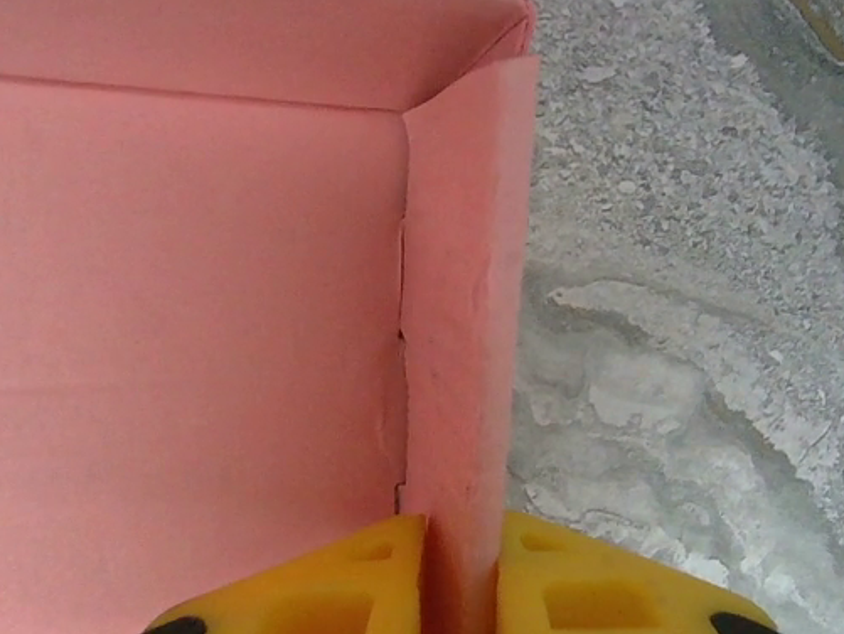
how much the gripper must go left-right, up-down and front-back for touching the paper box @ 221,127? Estimate: 0.035 m left, 0.053 m up and 0.030 m forward.
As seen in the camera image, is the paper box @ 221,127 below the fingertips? No.
